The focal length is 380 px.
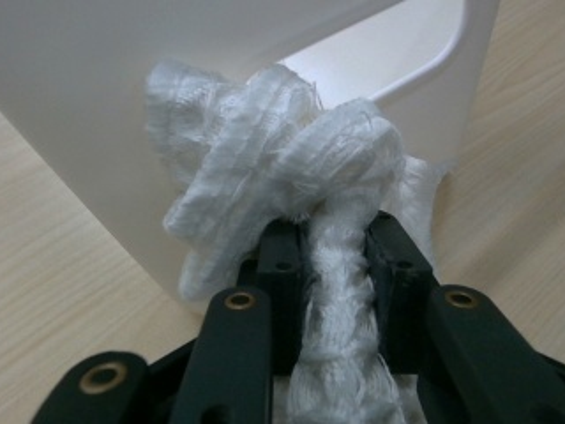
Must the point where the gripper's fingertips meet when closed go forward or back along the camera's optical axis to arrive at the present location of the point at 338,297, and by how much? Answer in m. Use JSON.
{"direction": "back", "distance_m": 0.032}

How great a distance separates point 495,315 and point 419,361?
0.068 ft

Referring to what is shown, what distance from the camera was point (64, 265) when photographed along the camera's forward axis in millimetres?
222

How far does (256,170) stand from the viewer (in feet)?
0.28

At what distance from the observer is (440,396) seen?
0.07m

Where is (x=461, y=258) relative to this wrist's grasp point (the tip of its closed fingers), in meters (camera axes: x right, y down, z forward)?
(0.070, 0.014, 0.062)

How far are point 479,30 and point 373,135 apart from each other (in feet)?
0.30

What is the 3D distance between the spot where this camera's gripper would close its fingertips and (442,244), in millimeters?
94

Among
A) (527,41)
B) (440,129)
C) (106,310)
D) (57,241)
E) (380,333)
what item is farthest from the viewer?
(527,41)

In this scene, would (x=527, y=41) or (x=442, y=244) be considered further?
(x=527, y=41)

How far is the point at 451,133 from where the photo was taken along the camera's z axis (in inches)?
7.09

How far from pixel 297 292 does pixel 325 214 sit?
0.076 feet

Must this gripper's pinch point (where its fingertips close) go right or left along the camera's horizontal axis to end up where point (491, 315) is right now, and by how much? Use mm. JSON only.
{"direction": "right", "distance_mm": 22}

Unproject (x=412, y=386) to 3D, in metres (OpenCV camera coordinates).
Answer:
(0.027, 0.037, 0.079)

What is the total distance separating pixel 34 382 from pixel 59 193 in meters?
0.14

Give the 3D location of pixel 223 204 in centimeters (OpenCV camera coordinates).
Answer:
(-1.3, -0.2, 8.9)

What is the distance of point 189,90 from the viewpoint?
81mm

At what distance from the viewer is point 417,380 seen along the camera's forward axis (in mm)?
78

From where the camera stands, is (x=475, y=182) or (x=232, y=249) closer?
(x=232, y=249)

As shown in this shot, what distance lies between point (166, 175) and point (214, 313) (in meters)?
0.04

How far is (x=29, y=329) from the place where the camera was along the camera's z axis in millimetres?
199

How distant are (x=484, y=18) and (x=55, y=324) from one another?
0.24m

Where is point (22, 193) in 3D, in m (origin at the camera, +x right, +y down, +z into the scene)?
(-0.185, -0.013, 0.277)

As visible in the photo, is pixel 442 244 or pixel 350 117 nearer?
pixel 350 117

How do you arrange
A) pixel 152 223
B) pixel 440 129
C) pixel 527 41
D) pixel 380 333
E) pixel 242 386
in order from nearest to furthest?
pixel 242 386, pixel 380 333, pixel 152 223, pixel 440 129, pixel 527 41

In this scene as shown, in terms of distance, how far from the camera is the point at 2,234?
0.25 meters

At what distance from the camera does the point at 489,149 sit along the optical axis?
0.710 ft
